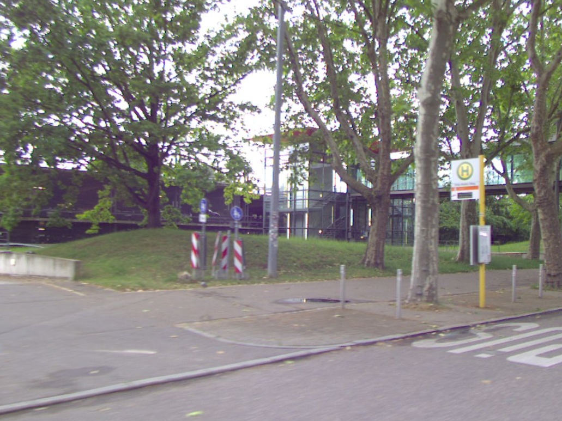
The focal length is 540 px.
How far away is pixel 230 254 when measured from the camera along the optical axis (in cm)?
1993

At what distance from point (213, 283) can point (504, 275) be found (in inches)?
494

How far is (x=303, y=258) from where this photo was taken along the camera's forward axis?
2148 centimetres

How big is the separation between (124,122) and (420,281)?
44.0ft

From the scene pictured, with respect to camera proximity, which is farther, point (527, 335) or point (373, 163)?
point (373, 163)

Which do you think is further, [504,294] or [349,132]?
[349,132]

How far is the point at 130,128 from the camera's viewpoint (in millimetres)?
20940

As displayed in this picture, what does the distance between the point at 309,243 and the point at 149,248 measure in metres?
9.17

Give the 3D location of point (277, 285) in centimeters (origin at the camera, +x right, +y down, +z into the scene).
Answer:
(-12, 203, 1517)

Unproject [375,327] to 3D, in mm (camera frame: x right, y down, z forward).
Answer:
(1605, 1921, 9166)

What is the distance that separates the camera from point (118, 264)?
54.9 ft

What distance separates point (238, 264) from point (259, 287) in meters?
2.62

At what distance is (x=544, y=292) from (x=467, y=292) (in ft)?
6.66

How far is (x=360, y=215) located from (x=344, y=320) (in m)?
43.7

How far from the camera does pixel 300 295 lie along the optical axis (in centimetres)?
1328

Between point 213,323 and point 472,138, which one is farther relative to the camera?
point 472,138

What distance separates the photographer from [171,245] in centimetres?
1973

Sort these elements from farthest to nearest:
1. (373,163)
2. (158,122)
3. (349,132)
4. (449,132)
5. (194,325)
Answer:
1. (449,132)
2. (373,163)
3. (349,132)
4. (158,122)
5. (194,325)

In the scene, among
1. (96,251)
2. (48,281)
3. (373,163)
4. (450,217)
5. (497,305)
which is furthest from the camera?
(450,217)

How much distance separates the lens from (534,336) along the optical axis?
29.2 feet

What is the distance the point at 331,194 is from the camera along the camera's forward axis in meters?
46.8

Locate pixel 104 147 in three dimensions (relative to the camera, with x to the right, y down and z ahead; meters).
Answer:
(-8.17, -2.79, 24.86)

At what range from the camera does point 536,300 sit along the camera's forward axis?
13646 millimetres
